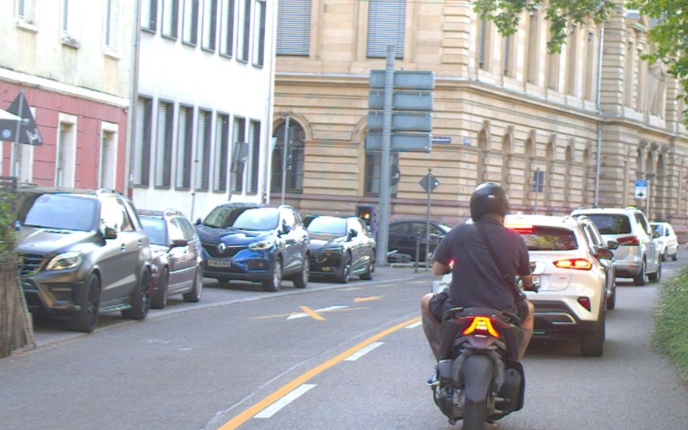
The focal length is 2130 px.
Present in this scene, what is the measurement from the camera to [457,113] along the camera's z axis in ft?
232

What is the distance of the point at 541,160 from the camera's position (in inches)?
3099

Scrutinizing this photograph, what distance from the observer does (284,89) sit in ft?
194

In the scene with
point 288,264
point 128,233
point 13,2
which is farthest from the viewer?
point 288,264

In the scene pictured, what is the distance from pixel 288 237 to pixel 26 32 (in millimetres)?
6118

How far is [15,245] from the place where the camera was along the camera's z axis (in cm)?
2089

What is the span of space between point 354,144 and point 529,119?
27.0ft

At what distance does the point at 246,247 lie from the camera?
127 feet

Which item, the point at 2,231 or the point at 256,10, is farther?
the point at 256,10

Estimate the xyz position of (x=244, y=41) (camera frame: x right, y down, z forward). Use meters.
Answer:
(-2.57, -4.44, 54.97)

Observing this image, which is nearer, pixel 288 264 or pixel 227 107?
pixel 288 264

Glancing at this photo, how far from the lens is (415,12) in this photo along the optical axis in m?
71.5

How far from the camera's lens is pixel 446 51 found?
70996mm

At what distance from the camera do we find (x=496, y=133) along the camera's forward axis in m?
72.5

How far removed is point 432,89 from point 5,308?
37526 millimetres

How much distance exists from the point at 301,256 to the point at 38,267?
716 inches

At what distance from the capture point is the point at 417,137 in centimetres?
5758

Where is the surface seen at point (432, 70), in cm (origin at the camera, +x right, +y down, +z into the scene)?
(239, -388, 5751)

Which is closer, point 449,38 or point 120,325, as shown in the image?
point 120,325

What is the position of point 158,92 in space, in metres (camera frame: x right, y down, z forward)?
(-4.09, -2.68, 46.97)

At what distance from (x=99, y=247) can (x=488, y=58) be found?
47278 mm

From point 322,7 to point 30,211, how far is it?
166 feet

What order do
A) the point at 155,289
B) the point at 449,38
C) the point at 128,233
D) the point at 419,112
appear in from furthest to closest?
the point at 449,38
the point at 419,112
the point at 155,289
the point at 128,233
